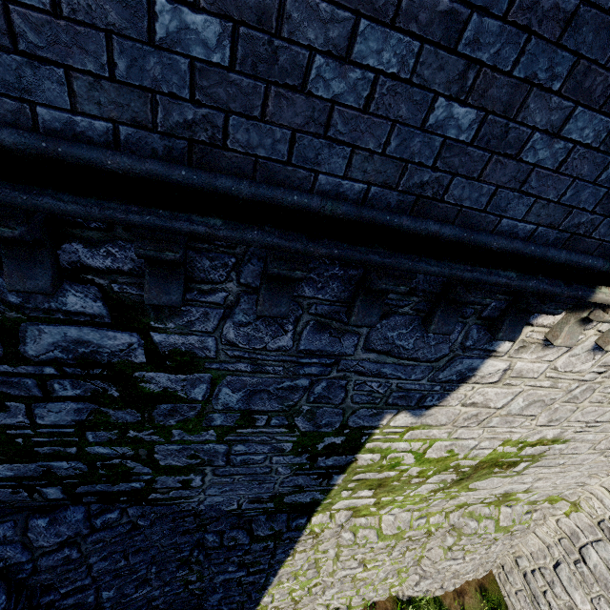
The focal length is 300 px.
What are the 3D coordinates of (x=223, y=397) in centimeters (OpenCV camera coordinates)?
(-108, 124, 405)

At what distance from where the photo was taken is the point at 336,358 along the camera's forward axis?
389 centimetres

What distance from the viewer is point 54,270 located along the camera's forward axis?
2502mm

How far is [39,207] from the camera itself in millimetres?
1885

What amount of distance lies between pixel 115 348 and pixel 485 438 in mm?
6755

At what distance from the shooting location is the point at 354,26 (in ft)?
4.98

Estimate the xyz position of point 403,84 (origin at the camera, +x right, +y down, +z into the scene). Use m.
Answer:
(0.55, -1.23, 1.70)

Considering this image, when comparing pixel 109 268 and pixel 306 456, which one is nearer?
pixel 109 268

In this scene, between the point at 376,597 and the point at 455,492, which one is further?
the point at 376,597

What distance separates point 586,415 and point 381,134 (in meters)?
7.51

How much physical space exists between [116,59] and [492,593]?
18220mm

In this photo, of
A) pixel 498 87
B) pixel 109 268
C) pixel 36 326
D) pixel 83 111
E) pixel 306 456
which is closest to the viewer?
pixel 83 111

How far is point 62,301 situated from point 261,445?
3.55 m

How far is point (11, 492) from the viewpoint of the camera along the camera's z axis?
4770 millimetres

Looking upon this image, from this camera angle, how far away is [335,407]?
461cm

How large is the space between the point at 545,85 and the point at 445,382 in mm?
3818

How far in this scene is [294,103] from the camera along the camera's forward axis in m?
1.68

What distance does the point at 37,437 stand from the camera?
3996 mm

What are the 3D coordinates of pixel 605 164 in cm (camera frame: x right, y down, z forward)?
(216, -101, 219)

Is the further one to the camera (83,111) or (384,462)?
(384,462)

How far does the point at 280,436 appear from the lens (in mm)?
4898

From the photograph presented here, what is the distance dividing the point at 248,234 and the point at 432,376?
3.55m

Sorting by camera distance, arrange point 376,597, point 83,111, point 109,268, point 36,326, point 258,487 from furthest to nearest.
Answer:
point 376,597
point 258,487
point 36,326
point 109,268
point 83,111
